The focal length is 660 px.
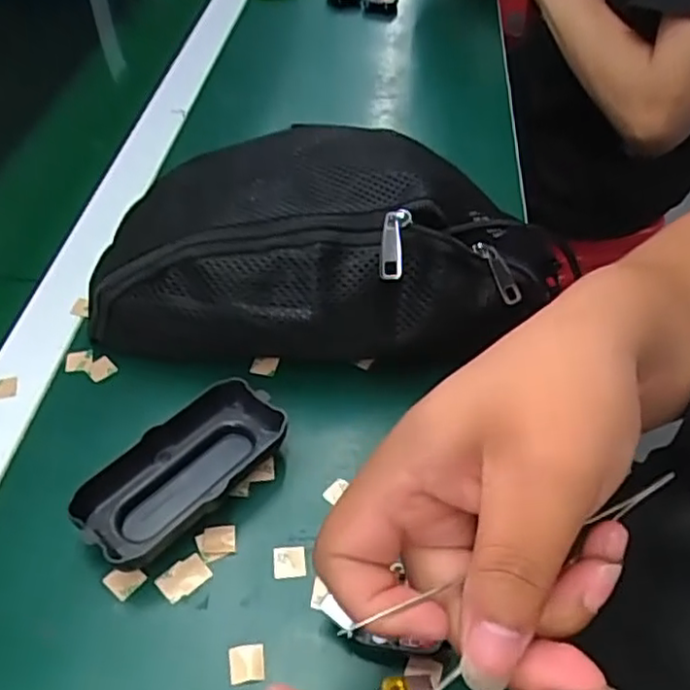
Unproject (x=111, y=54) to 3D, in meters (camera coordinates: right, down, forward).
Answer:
(-0.540, -0.671, 1.536)

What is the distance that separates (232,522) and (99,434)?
100 millimetres

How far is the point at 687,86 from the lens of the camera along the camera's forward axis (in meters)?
0.610

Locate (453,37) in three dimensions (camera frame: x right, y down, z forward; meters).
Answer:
(0.128, -0.364, 0.787)

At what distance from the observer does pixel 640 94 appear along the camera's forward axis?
63.8cm

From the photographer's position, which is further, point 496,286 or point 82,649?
point 496,286

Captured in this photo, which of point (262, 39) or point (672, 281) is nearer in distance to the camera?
point (672, 281)

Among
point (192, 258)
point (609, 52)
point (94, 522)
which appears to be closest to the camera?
point (94, 522)

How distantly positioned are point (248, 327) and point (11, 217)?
1.209m

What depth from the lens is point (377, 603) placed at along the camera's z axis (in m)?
0.201

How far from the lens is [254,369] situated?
413 mm

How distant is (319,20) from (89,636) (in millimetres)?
709

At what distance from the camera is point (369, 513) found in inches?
8.10

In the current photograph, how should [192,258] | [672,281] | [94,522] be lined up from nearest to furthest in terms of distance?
[672,281], [94,522], [192,258]

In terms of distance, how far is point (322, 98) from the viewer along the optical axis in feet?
2.609

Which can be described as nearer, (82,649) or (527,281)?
(82,649)

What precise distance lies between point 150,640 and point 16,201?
1301mm

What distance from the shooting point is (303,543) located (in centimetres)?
33.5

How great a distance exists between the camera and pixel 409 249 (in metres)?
0.364

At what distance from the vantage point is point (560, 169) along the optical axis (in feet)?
2.926

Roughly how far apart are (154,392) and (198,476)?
0.070 m

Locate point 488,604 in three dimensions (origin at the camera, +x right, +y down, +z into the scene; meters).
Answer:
(0.042, 0.075, 0.192)

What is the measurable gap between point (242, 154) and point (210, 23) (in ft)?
1.957
